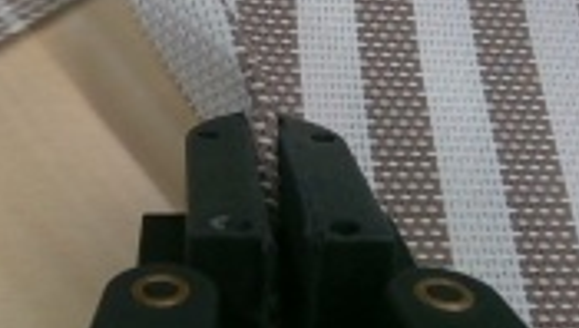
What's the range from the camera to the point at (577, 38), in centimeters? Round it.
Maybe 13 cm.
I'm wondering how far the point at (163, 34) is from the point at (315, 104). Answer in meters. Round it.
~0.03 m
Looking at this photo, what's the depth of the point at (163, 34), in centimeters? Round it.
11 cm or so.
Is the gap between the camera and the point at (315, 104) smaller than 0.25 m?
Yes.
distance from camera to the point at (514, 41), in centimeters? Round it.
Close to 13 cm.
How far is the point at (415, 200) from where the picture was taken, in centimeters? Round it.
It's about 11 cm away.
